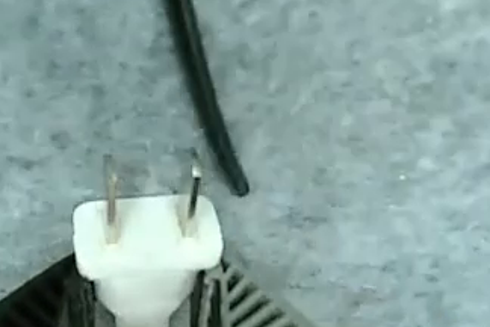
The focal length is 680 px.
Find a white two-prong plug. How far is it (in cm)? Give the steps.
Position in the image: (142, 249)
Edge pixels: (78, 263), (220, 261)
Size in pixels = sqrt((220 - 78)^2 + (263 - 261)^2) = 142 px
Actual size: about 2.1 cm
Depth = focal length * actual size / size in pixels = 680 * 2.1 / 142 = 10.1 cm
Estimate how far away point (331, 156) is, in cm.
8.7
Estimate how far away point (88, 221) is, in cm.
9.9
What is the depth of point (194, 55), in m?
0.07
